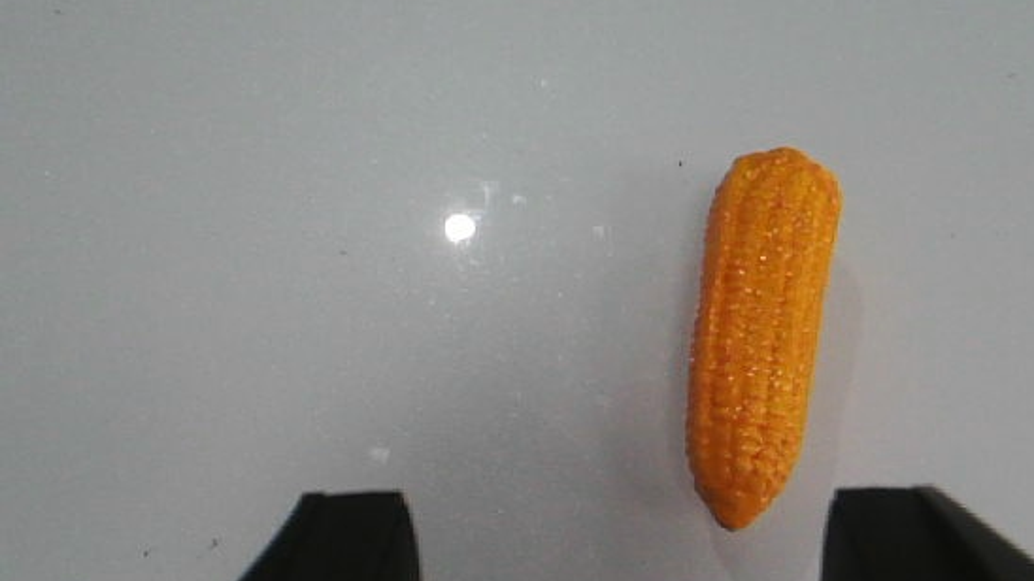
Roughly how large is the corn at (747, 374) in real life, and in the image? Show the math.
Physical size ≈ 13.4 cm
Edge pixels: (723, 526), (785, 148)
Size in pixels = √((785 − 723)² + (526 − 148)²) = 383 px
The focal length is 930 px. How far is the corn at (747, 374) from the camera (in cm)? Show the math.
Distance from the camera = focal length × physical size ÷ size in pixels = 930 × 13.4 ÷ 383 = 32.5 cm
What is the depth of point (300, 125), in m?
0.399
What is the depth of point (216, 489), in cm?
33.1
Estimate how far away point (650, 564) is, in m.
0.312
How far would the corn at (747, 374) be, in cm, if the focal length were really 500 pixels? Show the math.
Distance from the camera = focal length × physical size ÷ size in pixels = 500 × 13.4 ÷ 383 = 17.5 cm
